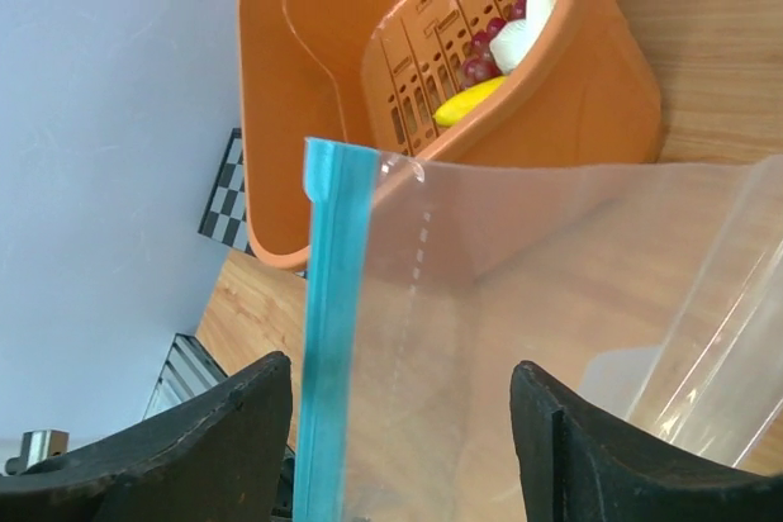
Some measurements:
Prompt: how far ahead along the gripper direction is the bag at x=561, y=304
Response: About 6.5 in.

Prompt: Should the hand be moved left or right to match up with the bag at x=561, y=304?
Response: Right.

